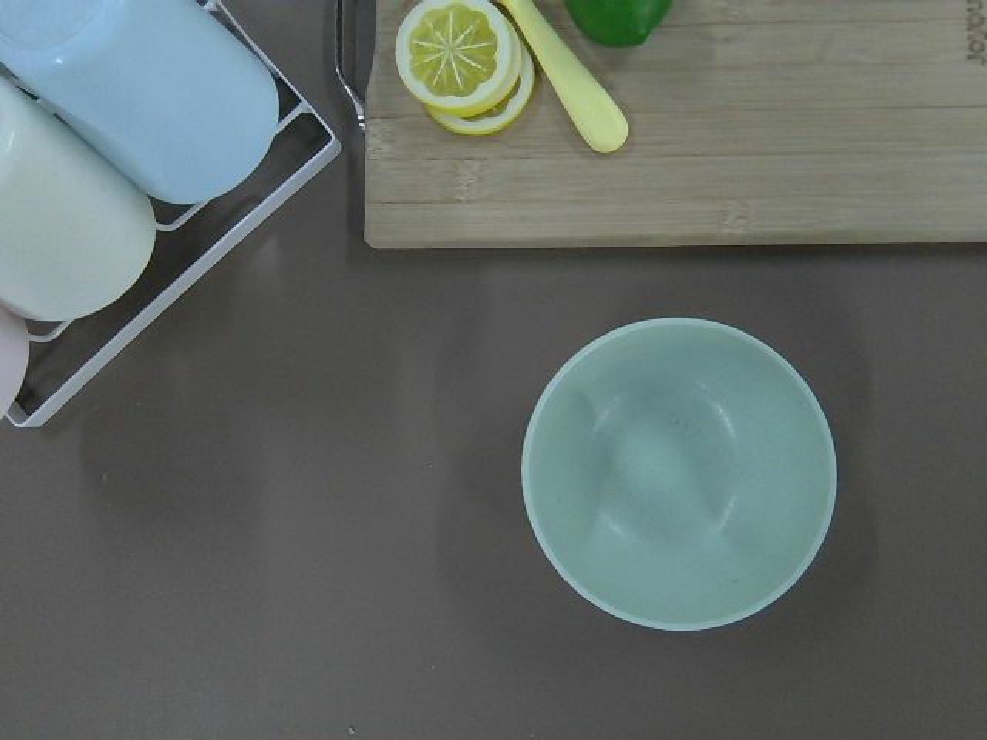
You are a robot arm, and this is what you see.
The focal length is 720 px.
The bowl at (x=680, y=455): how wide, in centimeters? Close to 13.7 centimeters.
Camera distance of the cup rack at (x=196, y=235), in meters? Estimated at 0.389 meters.
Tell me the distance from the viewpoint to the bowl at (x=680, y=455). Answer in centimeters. Depth: 36.9 centimeters.
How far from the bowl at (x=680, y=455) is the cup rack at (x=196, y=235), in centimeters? approx 28.4 centimeters
